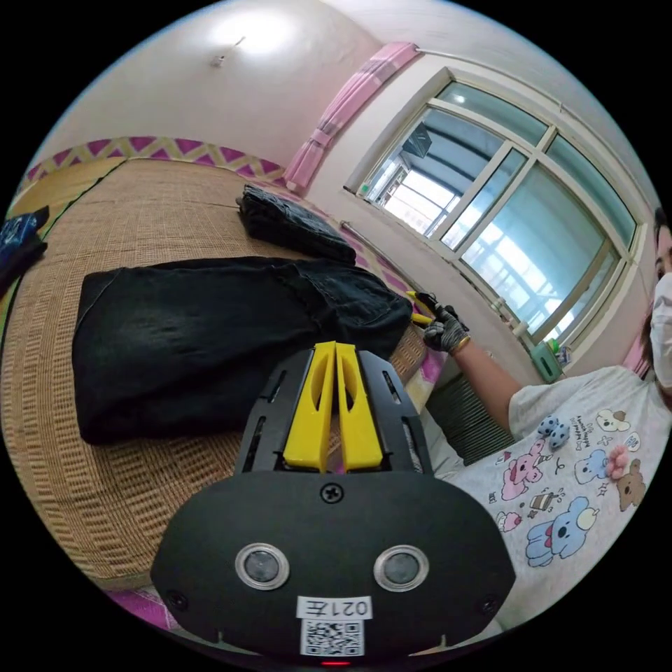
Depth of the spot at pixel [404, 339] from the viewer? I need it in inches. Reply in plain English. It's roughly 20.7 inches from the lens.
Check if the spot at pixel [432, 253] is closer to camera than the spot at pixel [211, 347]. no
Going by depth from the camera, is the spot at pixel [362, 208] the nearer one relative to the spot at pixel [381, 392]? no
Which lies at a shorter distance from the camera: the spot at pixel [193, 453] or the spot at pixel [509, 301]? Reply in plain English. The spot at pixel [193, 453] sits closer.
